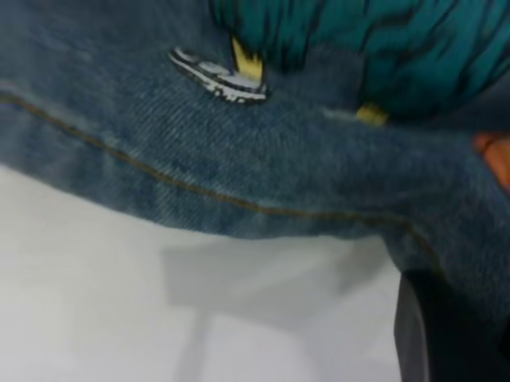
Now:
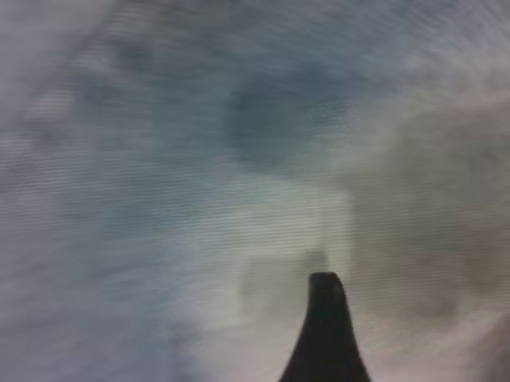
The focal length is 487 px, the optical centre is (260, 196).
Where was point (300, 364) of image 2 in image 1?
on the gripper
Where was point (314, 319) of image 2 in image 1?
on the gripper
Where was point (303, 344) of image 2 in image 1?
on the gripper
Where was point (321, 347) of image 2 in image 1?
on the gripper
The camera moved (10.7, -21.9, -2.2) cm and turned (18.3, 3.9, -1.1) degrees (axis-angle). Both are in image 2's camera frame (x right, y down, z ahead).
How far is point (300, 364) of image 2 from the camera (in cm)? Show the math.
In image 1: it moves with the camera, so can't triangulate
Depth ≈ 8.6 cm
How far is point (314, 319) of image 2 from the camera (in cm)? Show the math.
In image 1: it moves with the camera, so can't triangulate
Depth ≈ 10.1 cm
